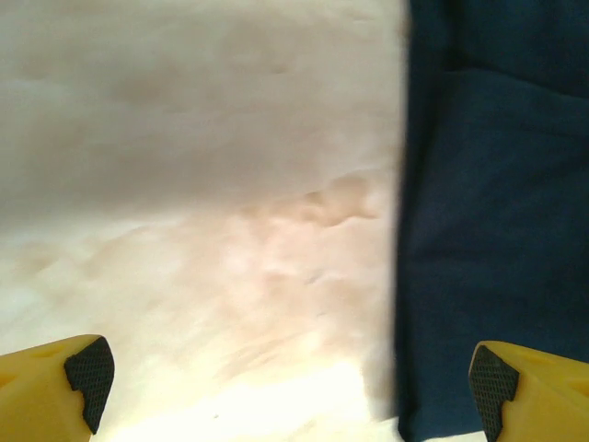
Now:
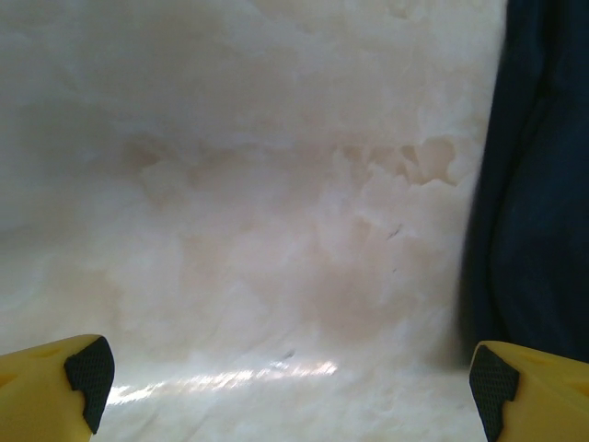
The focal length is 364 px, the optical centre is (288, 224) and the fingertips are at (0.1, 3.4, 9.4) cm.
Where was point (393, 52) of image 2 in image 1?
[277, 107]
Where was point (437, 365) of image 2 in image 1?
[386, 398]
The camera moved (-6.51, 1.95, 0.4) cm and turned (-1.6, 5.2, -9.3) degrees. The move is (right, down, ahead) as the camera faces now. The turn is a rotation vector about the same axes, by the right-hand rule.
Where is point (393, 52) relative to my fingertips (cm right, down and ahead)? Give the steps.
Match in image 1: (277, 107)
Lens distortion: small
Corrected for the turn = (277, 107) rotated by (1.6, -5.2, 9.3) degrees = (264, 92)
Disparity in x = 264 - 393 = -129 px
Pixels from centre = 264 - 288 = -24 px
Depth = (focal length * move right - pixels from centre * move ahead) / disparity = (364 * (-6.51) - (-24) * 0.4) / (-129) = (-2369.64 - (-9.6)) / (-129) = -2360.04 / (-129) = 18.3 cm
Right of the camera = (x - centre x) * depth / focal length = (393 - 288) * 18.3 / 364 = 5.3 cm
Down from the camera = (y - centre y) * depth / focal length = (52 - 224) * 18.3 / 364 = -8.6 cm
From the fingertips = (right, down, depth) - fingertips = (5.3, -8.6, 18.3) - (0.1, 3.4, 9.4) = (5.2, -12.0, 8.9) cm
Between the fingers? no
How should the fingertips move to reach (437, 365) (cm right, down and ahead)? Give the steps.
Match in image 1: (386, 398)
Lens distortion: small
Corrected for the turn = (386, 398) rotated by (1.6, -5.2, 9.3) degrees = (323, 393)
Disparity in x = 323 - 437 = -114 px
Pixels from centre = 323 - 288 = 35 px
Depth = (focal length * move right - pixels from centre * move ahead) / disparity = (364 * (-6.51) - 35 * 0.4) / (-114) = (-2369.64 - 14) / (-114) = -2383.64 / (-114) = 20.9 cm
Right of the camera: about 8.7 cm
Down from the camera: about 8.2 cm
From the fingertips = (right, down, depth) - fingertips = (8.7, 8.2, 20.9) - (0.1, 3.4, 9.4) = (8.6, 4.8, 11.5) cm
Between the fingers? no
